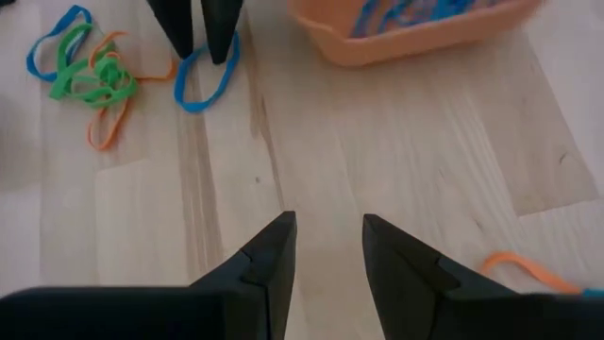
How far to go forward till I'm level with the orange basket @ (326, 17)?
158 mm
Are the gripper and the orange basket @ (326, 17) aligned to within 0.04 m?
no
